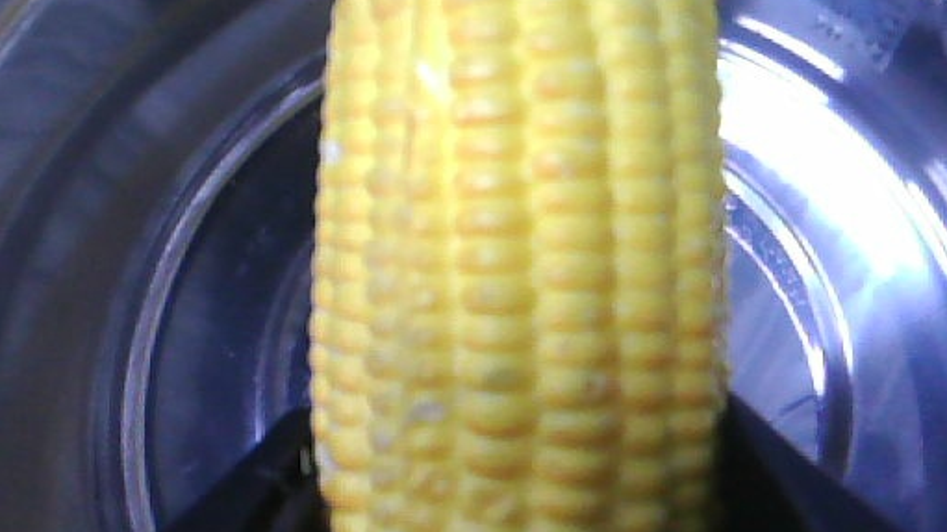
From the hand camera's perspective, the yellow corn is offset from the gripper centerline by 3.6 cm up.
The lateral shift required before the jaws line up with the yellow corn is 0.1 cm to the left.
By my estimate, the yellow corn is 8.1 cm from the camera.
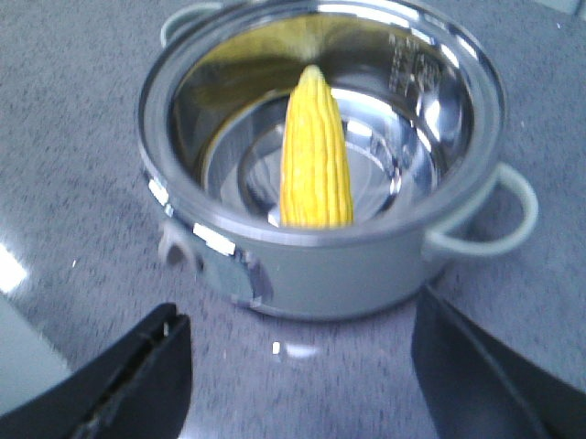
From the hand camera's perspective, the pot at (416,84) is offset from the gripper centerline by 3.8 cm up.
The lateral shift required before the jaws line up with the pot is 9.4 cm to the right.
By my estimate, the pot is 35.5 cm from the camera.
